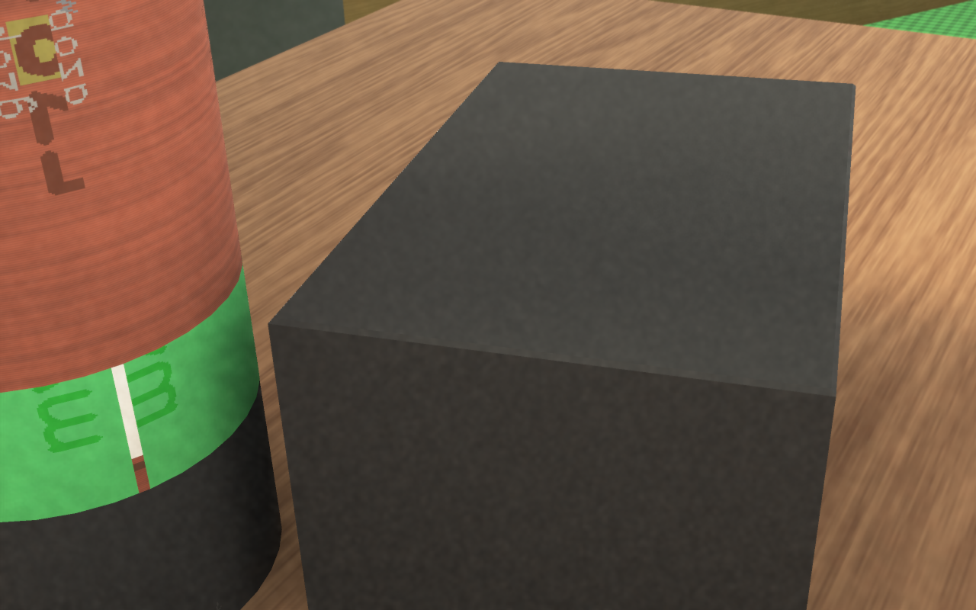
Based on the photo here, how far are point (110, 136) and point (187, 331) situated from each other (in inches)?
1.57

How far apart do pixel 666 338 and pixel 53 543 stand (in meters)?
0.114

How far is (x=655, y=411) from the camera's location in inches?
7.22

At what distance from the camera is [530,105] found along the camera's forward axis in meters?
0.282

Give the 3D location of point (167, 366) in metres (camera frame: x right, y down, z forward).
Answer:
(-0.056, 0.011, 0.206)

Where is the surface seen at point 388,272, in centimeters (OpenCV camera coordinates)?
(-1.8, -0.6, 21.0)

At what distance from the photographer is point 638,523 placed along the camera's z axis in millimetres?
195

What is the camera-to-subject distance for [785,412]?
17.7 cm

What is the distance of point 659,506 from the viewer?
0.192m

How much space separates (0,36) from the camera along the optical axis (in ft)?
0.550

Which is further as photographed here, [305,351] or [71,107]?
[305,351]

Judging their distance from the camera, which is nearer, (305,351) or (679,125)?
(305,351)

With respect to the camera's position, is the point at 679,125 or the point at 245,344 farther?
the point at 679,125

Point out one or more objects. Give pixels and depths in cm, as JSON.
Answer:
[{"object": "box", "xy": [578, 351], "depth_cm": 18.5}]

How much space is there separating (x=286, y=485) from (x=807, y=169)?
0.451ft

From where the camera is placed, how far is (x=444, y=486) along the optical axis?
8.00 inches

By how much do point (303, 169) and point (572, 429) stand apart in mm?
275

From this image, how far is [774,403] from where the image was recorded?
17.7 centimetres
